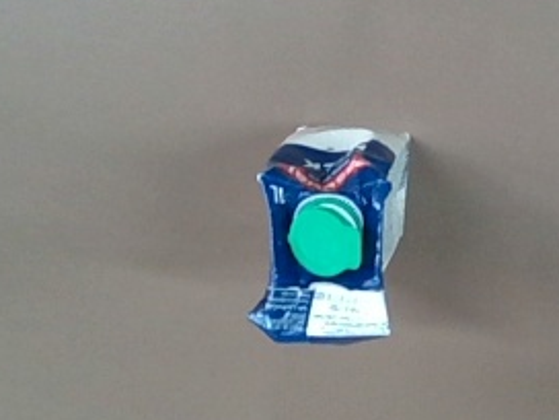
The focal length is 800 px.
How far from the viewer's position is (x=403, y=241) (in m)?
0.53

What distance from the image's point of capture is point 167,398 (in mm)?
590

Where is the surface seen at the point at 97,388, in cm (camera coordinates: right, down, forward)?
(-13.0, 12.9, 59.9)

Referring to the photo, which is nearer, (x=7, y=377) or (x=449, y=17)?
(x=449, y=17)

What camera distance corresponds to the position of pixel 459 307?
53.5 centimetres

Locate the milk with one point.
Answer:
[327,239]

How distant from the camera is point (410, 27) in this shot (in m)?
0.50

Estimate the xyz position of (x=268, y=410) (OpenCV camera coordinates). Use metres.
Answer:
(-0.007, 0.144, 0.577)

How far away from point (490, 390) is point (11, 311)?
346mm

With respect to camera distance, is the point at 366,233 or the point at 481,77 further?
the point at 481,77

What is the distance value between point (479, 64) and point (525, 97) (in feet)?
0.12

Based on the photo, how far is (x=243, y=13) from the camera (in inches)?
20.59

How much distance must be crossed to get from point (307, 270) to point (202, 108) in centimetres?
23.3

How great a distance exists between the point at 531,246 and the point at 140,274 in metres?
0.27

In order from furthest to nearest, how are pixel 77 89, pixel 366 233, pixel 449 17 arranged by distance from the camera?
pixel 77 89 > pixel 449 17 > pixel 366 233

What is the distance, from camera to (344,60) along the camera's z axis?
0.52m

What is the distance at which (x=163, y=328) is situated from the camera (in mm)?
579

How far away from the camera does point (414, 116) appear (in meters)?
0.52
